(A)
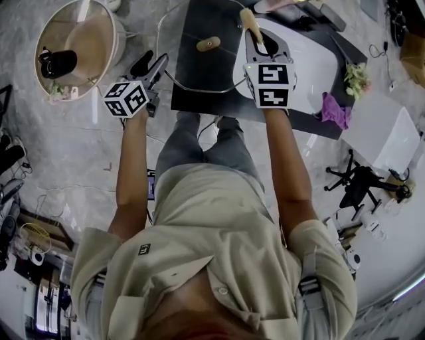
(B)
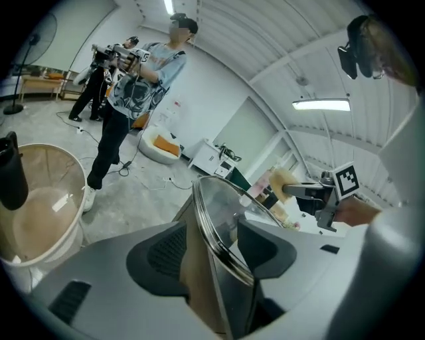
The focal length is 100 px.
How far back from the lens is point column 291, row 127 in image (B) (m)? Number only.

2.57

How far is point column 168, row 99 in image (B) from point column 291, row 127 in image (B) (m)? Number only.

3.68

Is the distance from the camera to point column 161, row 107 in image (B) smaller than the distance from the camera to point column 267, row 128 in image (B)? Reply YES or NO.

YES

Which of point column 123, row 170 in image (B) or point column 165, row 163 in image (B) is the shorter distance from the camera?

point column 123, row 170 in image (B)

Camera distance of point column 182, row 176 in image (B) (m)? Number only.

1.89

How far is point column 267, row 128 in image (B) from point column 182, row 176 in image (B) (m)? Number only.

2.97

